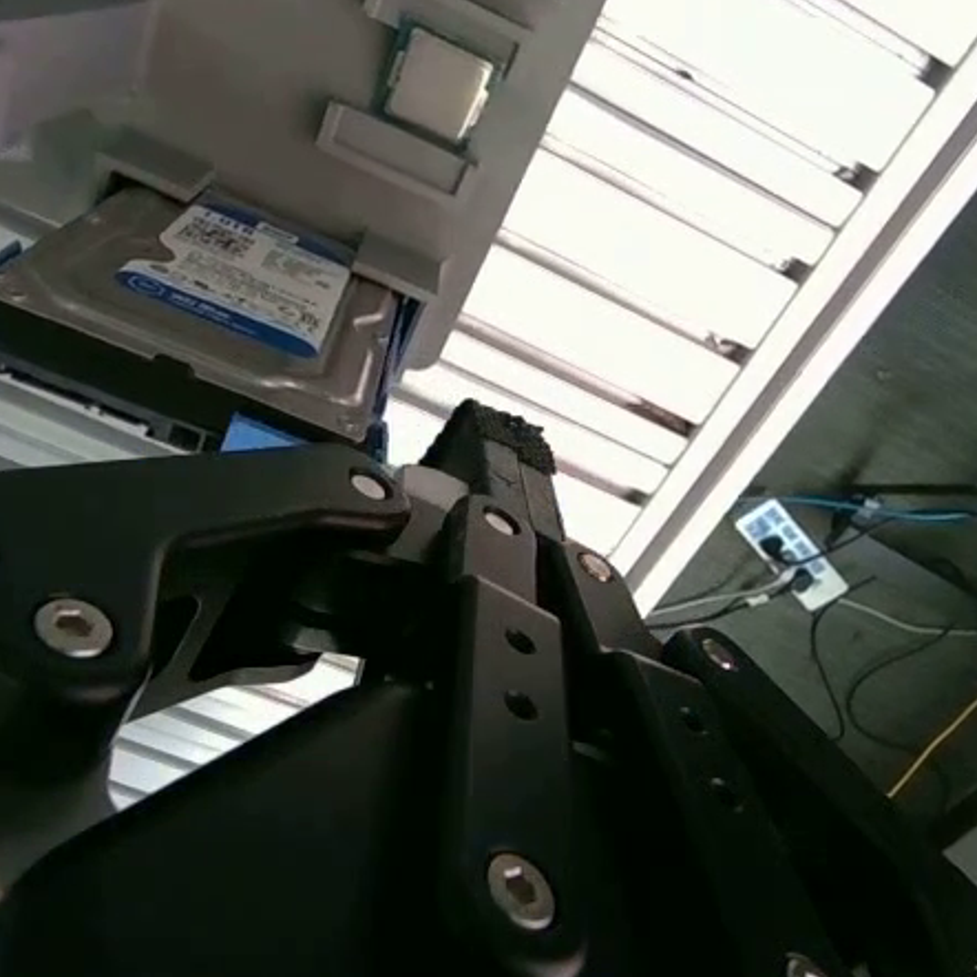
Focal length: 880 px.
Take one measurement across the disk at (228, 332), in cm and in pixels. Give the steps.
Real size ≈ 10.0 cm
Opposite edges: (27, 251), (378, 392)
Size in the image = √((378 - 27)² + (392 - 251)²) = 378 px
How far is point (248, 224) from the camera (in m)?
0.32
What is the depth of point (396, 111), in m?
0.31
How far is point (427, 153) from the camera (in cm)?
31.9
